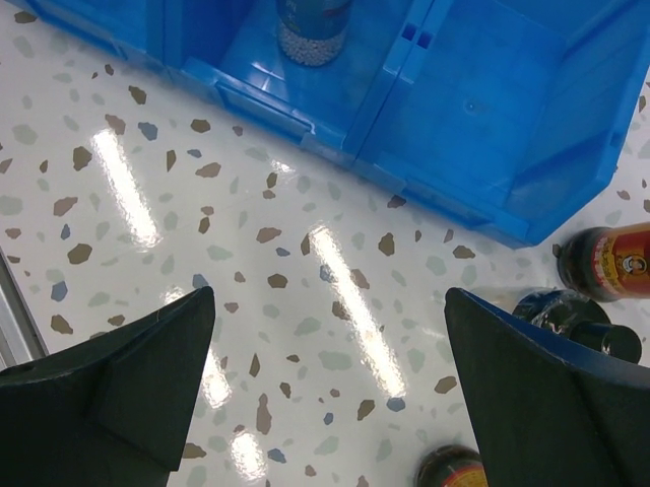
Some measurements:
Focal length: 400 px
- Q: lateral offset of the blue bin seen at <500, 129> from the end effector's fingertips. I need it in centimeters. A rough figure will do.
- 15 cm right or so.
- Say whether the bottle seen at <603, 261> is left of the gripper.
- No
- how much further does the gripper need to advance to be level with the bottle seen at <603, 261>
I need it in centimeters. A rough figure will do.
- About 11 cm.
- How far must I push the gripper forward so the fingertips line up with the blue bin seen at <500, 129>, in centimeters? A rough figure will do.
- About 24 cm.
